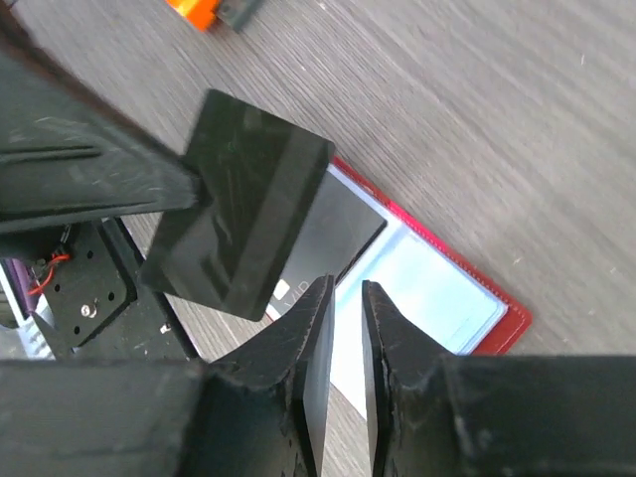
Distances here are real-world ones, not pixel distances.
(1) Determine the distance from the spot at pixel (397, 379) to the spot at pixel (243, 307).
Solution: Around 13.5 cm
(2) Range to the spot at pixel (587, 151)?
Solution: Around 21.3 cm
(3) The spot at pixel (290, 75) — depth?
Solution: Around 29.6 cm
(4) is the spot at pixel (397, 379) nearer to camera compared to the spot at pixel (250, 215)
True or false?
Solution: True
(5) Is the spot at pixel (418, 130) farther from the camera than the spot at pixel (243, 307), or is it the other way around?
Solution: The spot at pixel (418, 130)
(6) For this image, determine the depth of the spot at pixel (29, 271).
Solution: Around 37.1 cm
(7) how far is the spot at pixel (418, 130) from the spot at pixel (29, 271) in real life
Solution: Around 33.3 cm
